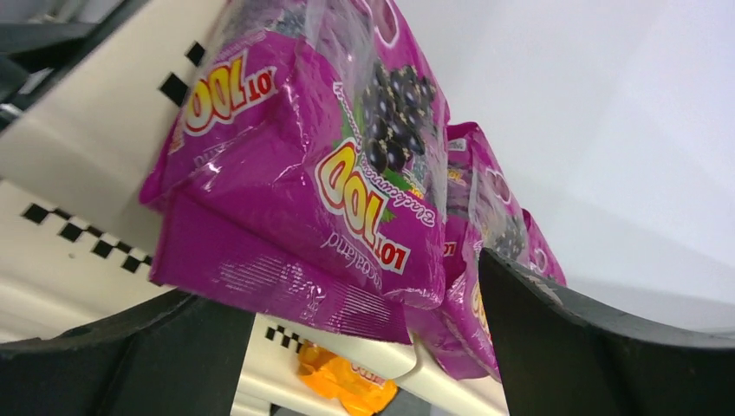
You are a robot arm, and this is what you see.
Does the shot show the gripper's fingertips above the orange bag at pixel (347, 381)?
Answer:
yes
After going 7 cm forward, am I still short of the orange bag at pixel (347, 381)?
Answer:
no
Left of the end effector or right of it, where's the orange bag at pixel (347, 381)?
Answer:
left
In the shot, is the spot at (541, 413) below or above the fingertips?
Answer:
below
